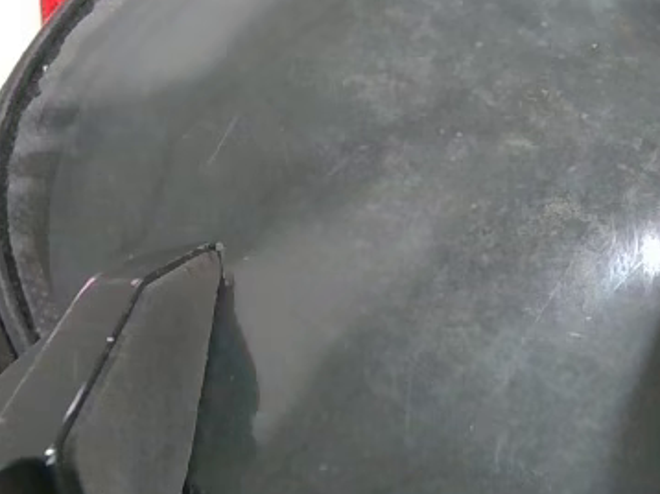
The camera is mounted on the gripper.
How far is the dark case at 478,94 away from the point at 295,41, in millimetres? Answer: approx 37 mm
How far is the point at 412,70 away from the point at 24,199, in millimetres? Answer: approx 71 mm
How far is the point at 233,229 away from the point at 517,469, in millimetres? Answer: approx 56 mm
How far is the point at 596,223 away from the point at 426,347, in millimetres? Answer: approx 35 mm
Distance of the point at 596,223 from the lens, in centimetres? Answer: Looks like 11.4 cm.
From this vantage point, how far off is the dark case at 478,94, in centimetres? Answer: The depth is 13.3 cm.
